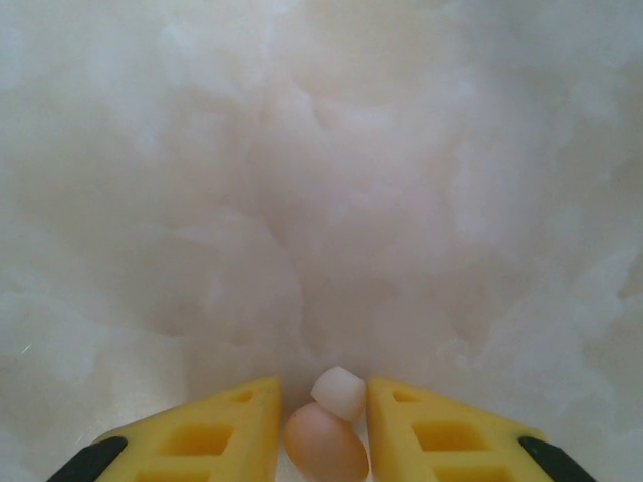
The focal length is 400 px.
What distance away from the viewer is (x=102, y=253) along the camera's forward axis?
0.085 m

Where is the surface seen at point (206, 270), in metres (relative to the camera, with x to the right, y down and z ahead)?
(-0.026, 0.007, 0.088)

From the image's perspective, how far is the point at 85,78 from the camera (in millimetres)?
82

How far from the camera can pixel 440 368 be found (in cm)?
9.7

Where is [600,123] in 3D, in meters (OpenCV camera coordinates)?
(0.069, -0.029, 0.098)

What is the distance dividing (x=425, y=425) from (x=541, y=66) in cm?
8.6

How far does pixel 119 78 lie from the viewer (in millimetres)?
83

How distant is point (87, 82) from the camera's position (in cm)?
8.2

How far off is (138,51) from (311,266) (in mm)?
59

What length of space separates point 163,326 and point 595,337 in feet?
0.353

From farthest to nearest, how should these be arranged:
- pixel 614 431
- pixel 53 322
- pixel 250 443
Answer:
pixel 614 431 → pixel 53 322 → pixel 250 443

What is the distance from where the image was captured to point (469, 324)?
3.83 inches

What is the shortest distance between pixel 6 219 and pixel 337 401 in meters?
0.080

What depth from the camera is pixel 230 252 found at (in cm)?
8.9

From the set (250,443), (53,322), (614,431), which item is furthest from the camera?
(614,431)

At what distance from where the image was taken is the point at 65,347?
8.5 centimetres

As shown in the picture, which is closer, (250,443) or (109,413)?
(250,443)

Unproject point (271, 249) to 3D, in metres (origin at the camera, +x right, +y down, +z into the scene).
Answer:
(-0.011, 0.002, 0.090)

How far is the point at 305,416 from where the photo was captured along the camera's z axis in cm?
8.8

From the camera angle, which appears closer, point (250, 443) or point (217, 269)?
point (250, 443)

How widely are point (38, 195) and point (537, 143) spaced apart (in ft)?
0.371
